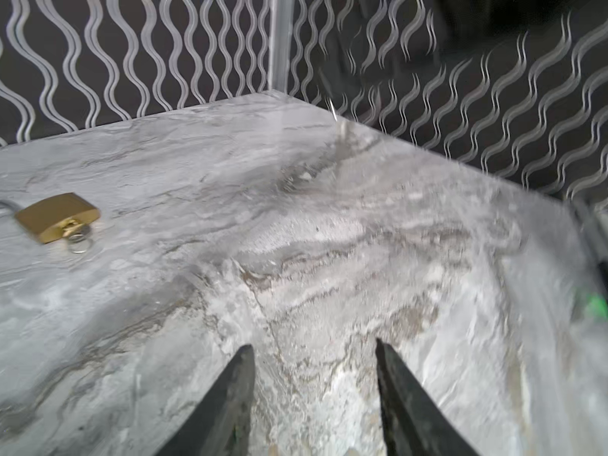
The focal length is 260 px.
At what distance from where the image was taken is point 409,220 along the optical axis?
350mm

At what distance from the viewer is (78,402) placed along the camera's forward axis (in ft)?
0.55

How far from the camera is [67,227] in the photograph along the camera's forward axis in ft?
0.83

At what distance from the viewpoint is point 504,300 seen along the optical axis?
269mm

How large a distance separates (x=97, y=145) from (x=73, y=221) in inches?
6.88

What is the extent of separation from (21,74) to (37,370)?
15.50 inches

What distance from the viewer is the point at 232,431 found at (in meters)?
0.07

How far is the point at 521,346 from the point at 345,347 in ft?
0.56

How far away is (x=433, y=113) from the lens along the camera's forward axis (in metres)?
0.55

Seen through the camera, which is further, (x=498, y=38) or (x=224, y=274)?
(x=498, y=38)

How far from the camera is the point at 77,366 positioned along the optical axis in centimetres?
18.2

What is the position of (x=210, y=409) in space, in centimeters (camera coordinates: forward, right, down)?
(6.4, -2.2, 4.0)

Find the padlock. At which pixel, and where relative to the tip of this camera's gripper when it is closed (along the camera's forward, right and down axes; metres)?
(58, 219), offset (0.153, -0.232, -0.054)

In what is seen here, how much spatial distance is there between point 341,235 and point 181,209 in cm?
19.1

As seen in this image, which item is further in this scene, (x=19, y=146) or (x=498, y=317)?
(x=19, y=146)

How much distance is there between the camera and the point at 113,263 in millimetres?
242

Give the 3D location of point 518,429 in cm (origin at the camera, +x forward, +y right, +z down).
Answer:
(18.4, 15.5, 13.6)

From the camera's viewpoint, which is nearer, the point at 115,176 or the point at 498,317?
the point at 498,317
